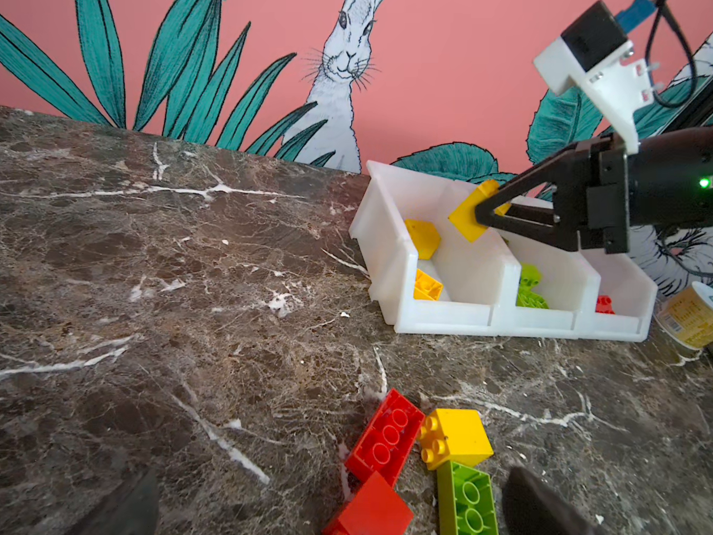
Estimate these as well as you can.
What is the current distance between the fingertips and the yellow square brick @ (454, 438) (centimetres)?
19cm.
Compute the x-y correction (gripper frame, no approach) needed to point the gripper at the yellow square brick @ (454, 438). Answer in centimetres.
9cm right / 12cm down.
